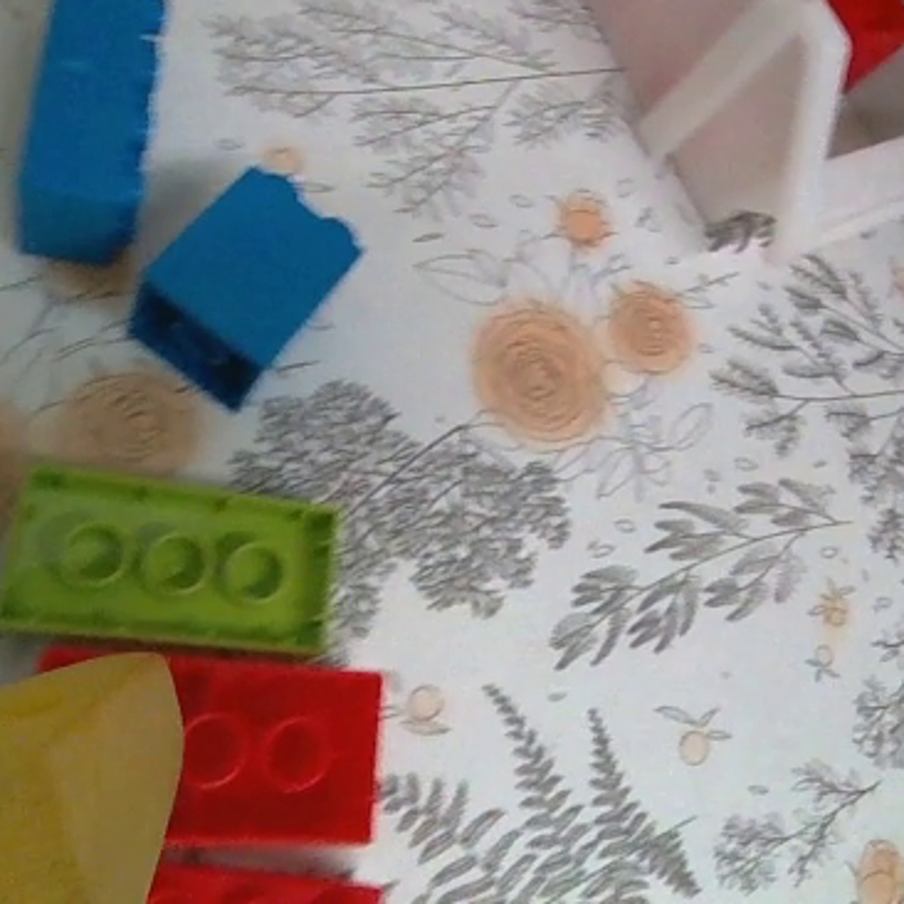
Q: Which horizontal direction does the lime green lego located at (117, 556) take toward the red block located at (282, 737) in this image, right or left?
A: right
Q: which way should the gripper go, right or left, to line up with the blue brick located at (233, 290)?
A: left
Q: To head to the lime green lego located at (117, 556), should the red block located at (282, 737) move down or up in the image?
A: up
Q: relative to the blue brick located at (233, 290), is the red block located at (282, 737) down or up in the photo
A: down
